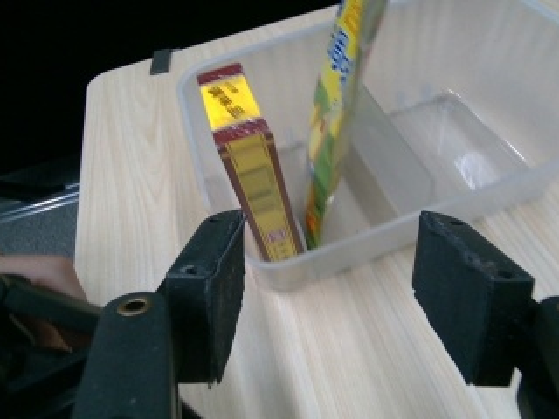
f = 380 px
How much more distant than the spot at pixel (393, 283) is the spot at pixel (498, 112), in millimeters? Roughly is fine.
Approx. 54 mm
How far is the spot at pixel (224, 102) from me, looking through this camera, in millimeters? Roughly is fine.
Approx. 171 mm
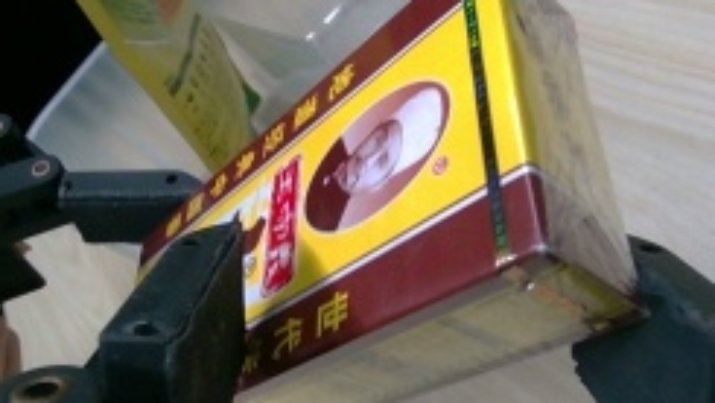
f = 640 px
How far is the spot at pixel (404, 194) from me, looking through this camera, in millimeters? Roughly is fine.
Approx. 84 mm
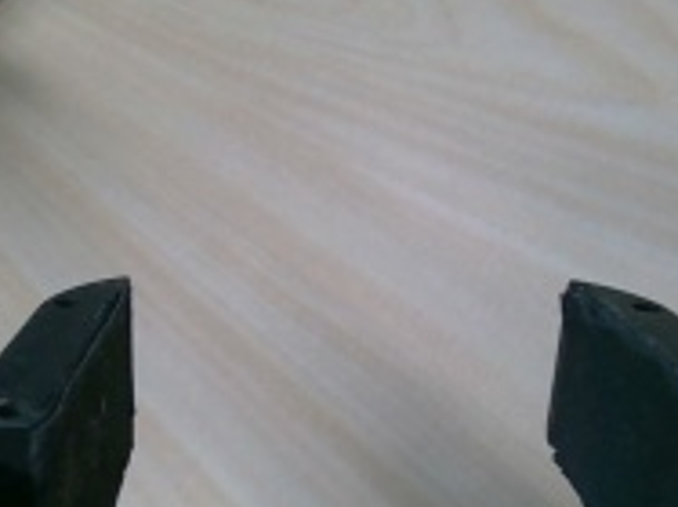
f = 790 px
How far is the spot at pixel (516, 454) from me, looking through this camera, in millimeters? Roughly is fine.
Approx. 153 mm
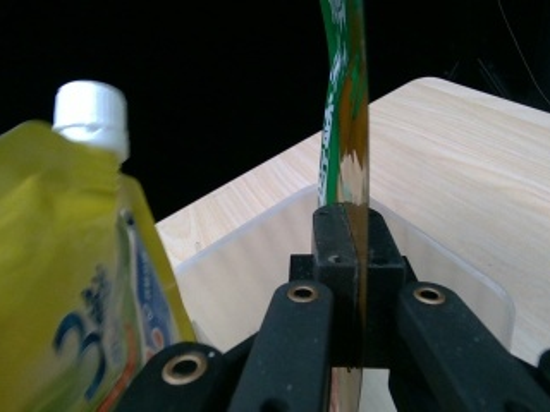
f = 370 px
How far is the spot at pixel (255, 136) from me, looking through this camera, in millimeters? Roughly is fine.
Approx. 841 mm
